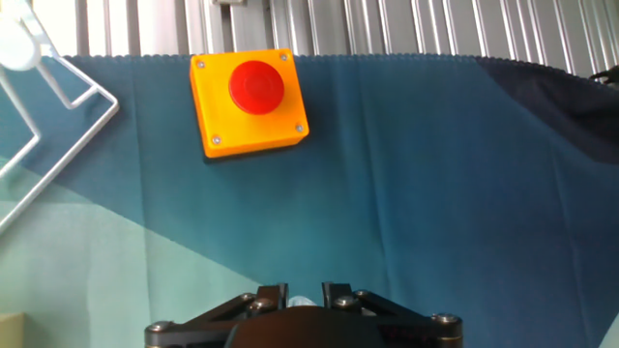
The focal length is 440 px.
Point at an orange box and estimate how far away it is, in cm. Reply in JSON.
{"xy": [252, 120], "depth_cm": 32.5}
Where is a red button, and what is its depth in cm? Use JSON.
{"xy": [256, 82], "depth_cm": 30.8}
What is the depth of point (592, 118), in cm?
49.5
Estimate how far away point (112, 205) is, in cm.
34.6
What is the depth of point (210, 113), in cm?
31.8
